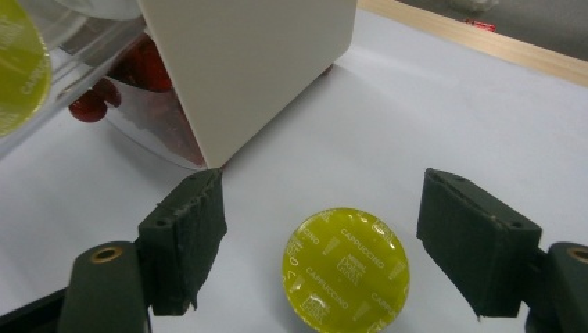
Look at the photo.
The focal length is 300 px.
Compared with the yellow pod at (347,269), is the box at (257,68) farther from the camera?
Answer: yep
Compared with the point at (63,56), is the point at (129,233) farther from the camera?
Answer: yep
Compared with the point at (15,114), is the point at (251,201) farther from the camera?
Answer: yep
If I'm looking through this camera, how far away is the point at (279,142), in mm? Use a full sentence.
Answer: Along the camera's viewing axis, the point at (279,142) is 212 mm out.
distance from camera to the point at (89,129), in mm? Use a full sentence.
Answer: The point at (89,129) sits 221 mm from the camera.
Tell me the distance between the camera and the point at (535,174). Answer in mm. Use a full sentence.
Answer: The camera sees the point at (535,174) at a depth of 195 mm.
